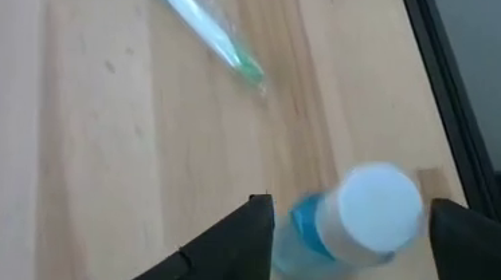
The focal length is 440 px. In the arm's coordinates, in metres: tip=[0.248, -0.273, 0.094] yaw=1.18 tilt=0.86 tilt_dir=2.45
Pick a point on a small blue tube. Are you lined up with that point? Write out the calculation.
Small blue tube: at (341, 228)
Spot straight below the gripper: (353, 215)
Error right in the picture ≈ -0.004 m
Error up in the picture ≈ -0.005 m
Picture right, in the arm's axes = (cos(yaw), sin(yaw)) = (cos(1.18), sin(1.18)) = (0.381, 0.925)
Picture up, in the arm's axes = (-sin(yaw), cos(yaw)) = (-0.925, 0.381)
Move = error right · picture right + error up · picture up = -0.004 · (0.381, 0.925) + (-0.005) · (-0.925, 0.381) = (0.003, -0.006) m
Target = tip + move = (0.248, -0.273) + (0.003, -0.006) = (0.251, -0.279) m
Distance to move = √(0.003² + (-0.006)²) = 0.007 m
Lined up (within 0.02 m)? 0.007 < 0.02, so yes
